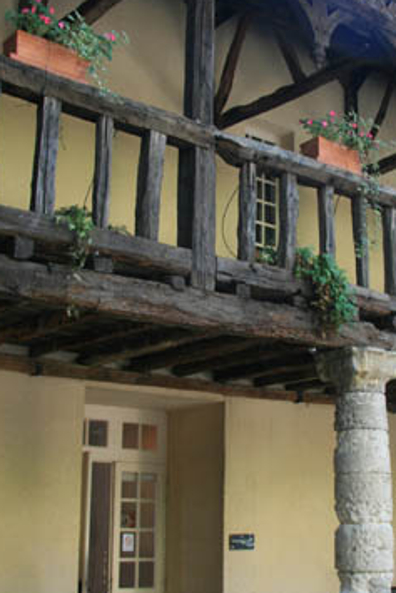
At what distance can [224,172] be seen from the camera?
338 inches

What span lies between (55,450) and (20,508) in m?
0.54

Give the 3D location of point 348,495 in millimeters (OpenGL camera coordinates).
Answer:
(1070, -1414, -6347)

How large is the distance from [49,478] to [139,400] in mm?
1384

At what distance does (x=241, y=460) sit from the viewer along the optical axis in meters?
8.53

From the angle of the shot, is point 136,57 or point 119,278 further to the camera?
point 136,57

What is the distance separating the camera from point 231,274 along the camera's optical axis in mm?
5780

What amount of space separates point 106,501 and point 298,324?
412cm

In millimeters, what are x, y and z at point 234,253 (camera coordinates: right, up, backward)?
(343, 404, -8347)

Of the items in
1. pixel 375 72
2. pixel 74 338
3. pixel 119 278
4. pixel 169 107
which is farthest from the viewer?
pixel 375 72

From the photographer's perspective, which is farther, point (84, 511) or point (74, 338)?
point (84, 511)

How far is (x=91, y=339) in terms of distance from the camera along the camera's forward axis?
6.84m

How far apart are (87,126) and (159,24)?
1.44 metres

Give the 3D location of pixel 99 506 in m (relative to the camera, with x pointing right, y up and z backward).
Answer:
(-1.02, -2.18, -9.44)

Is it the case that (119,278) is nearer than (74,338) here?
Yes

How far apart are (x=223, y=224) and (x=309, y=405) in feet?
7.14

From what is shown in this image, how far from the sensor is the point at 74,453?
7528mm

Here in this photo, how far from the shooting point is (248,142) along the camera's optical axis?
6105 mm

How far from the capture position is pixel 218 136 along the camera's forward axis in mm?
5944

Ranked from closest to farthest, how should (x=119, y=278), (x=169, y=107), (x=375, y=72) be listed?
(x=119, y=278)
(x=169, y=107)
(x=375, y=72)

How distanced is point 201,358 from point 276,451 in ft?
6.82

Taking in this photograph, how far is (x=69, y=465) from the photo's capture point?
7.48 metres

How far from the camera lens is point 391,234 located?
22.4 ft
